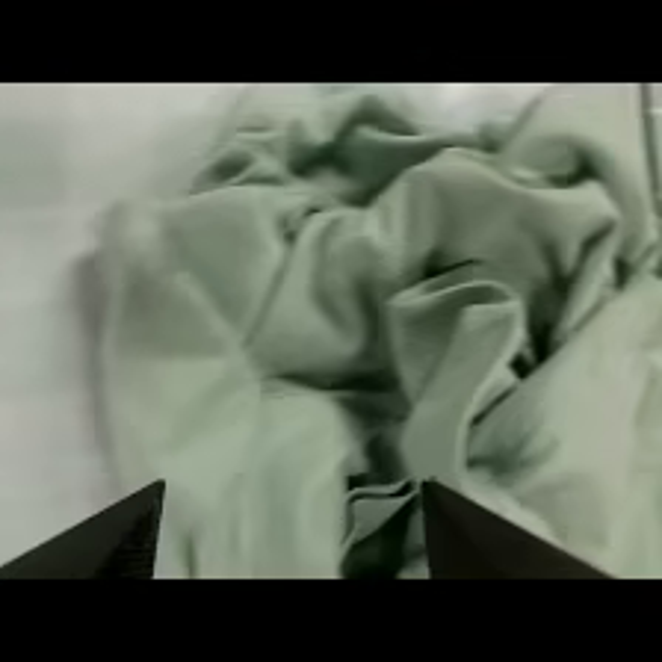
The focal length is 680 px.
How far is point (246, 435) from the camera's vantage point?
30.3 centimetres

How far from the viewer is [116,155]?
31.8cm

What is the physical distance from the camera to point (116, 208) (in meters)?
0.304

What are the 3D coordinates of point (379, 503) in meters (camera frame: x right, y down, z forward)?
(0.040, 0.059, 0.292)

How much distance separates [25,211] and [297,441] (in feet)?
0.528

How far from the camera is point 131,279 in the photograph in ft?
0.972

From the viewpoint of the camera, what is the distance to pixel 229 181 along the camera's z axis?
1.061 feet

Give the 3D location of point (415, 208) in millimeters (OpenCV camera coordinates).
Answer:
(56, -71, 299)

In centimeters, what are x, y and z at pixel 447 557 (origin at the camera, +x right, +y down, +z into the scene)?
(4.1, 4.9, 17.4)

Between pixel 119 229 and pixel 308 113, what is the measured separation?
11.1 cm

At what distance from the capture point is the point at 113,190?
12.44 inches

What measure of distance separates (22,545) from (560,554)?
22.6 cm

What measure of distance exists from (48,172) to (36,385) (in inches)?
3.87

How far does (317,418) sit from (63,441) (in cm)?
11.3

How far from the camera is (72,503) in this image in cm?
29.4

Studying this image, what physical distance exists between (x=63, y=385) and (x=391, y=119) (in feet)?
0.672

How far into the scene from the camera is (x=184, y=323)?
0.302 metres

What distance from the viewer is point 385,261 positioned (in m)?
0.302

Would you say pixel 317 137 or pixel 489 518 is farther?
pixel 317 137

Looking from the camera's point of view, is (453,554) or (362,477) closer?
(453,554)

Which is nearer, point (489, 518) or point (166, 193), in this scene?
point (489, 518)
